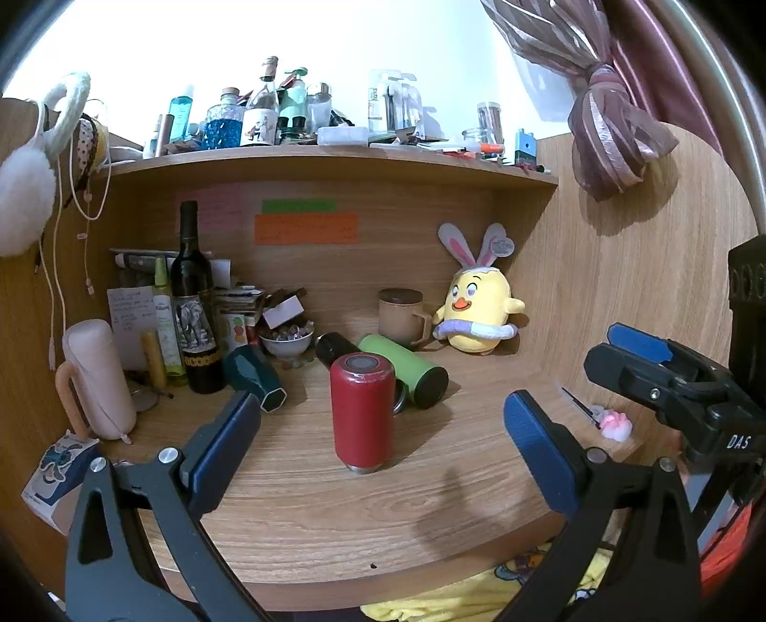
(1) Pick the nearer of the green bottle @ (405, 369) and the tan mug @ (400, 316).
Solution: green bottle
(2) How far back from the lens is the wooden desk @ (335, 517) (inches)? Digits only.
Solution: 8.7
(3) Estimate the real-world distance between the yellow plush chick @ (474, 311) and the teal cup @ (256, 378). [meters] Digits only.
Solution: 0.393
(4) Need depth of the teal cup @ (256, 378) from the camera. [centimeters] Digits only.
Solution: 36.3
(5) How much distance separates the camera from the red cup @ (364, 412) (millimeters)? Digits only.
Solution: 247
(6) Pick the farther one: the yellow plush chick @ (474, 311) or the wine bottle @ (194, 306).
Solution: yellow plush chick
